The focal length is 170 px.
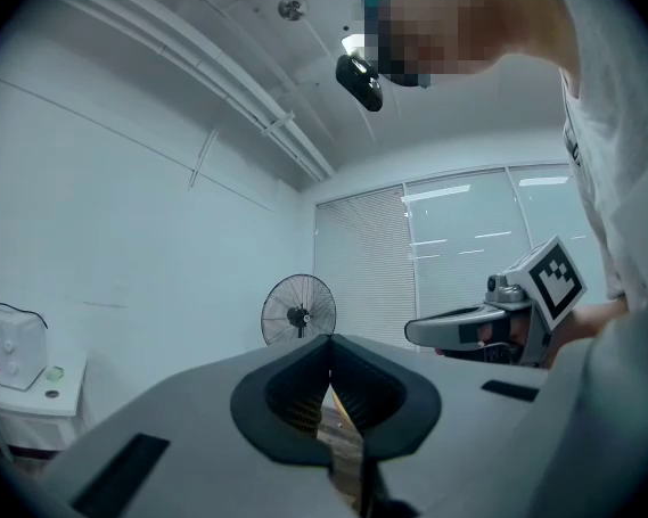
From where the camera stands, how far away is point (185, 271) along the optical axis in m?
1.083

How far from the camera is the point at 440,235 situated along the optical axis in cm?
141.0

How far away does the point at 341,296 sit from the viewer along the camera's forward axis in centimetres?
180.9

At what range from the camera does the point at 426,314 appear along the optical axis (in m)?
1.365

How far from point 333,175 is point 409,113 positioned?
1.371m

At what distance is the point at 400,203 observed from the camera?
5.395 ft

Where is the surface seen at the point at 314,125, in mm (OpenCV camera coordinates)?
(-140, -1874, 2060)

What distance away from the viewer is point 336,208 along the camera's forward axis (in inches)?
79.03

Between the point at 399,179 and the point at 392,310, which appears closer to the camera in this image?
the point at 392,310

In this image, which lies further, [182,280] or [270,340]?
[270,340]

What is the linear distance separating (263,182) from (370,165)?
127.2 centimetres

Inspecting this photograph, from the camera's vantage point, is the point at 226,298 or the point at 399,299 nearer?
the point at 226,298

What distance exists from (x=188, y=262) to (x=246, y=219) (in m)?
0.684

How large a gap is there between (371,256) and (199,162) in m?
1.818

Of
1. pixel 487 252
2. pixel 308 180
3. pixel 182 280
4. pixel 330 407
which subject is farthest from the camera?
pixel 308 180

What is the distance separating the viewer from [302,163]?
1.863 m

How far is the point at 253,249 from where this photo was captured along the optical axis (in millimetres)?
1643

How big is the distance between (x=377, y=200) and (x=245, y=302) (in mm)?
1693

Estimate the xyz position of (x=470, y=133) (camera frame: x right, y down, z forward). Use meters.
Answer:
(1.665, -1.428, 1.317)

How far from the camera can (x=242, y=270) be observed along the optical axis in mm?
1514

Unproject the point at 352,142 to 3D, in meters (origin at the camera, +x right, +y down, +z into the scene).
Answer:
(0.380, -1.586, 2.062)

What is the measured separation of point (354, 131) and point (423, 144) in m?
0.980

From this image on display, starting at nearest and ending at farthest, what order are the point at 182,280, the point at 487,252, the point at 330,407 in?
the point at 182,280 < the point at 487,252 < the point at 330,407
